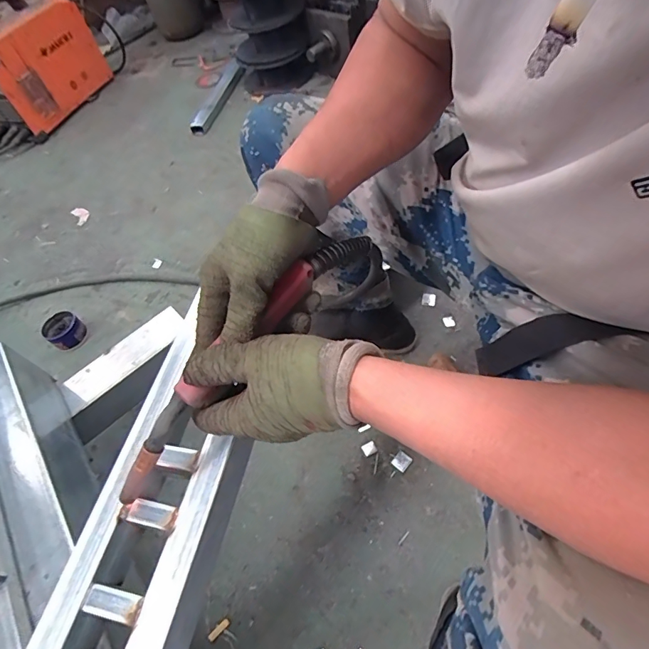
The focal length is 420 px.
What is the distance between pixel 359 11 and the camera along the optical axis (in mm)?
1307

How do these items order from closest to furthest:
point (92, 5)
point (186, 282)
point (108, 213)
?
point (186, 282)
point (108, 213)
point (92, 5)

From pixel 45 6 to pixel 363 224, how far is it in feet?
5.781

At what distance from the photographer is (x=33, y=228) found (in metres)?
1.227

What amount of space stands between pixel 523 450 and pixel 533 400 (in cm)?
2.9

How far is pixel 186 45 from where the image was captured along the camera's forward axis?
6.080 ft

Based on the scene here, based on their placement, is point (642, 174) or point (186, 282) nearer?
point (642, 174)

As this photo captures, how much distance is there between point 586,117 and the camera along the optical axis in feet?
0.711

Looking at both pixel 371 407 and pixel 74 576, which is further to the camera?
pixel 74 576

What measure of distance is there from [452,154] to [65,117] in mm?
1658

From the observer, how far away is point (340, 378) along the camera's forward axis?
0.260 m

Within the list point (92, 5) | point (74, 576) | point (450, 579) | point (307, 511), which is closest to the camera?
point (74, 576)

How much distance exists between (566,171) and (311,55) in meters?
1.413

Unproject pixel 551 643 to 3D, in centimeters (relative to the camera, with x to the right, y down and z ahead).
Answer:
(10.6, 14.8, 19.5)

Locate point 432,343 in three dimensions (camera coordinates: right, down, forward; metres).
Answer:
(0.211, 0.037, 0.822)

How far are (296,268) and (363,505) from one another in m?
0.478

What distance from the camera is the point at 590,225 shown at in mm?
239

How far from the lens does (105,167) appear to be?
1369 millimetres

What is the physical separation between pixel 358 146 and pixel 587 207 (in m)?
0.201

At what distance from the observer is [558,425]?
8.16 inches

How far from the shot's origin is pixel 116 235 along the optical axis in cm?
116.9

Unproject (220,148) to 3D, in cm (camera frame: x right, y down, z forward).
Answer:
(-33.2, -56.1, 133.6)
